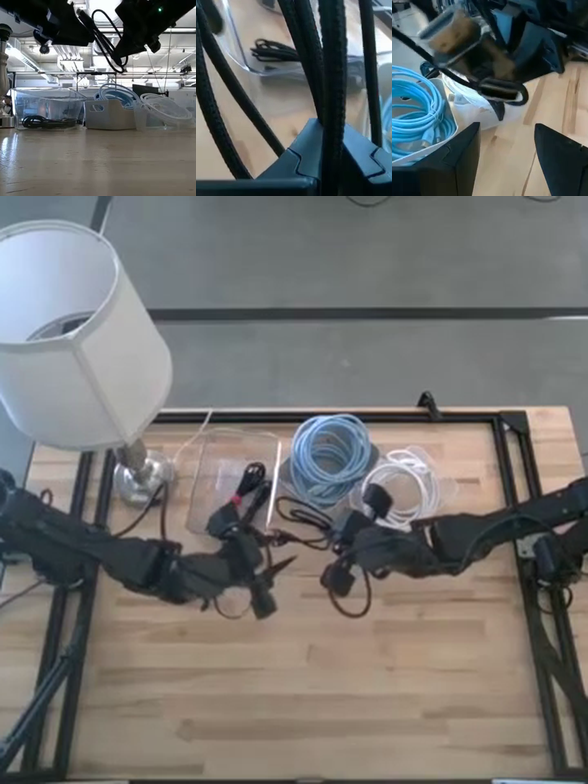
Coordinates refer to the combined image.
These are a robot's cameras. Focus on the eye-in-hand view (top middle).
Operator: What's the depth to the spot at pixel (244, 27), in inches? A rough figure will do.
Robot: ~16 inches
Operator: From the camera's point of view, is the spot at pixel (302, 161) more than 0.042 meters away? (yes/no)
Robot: yes
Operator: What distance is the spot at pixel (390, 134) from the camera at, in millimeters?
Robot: ~252 millimeters
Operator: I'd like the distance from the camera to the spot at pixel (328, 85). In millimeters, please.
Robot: ~69 millimeters
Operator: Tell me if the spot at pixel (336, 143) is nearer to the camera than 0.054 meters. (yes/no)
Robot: no
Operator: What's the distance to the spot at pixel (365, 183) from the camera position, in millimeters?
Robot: ~63 millimeters
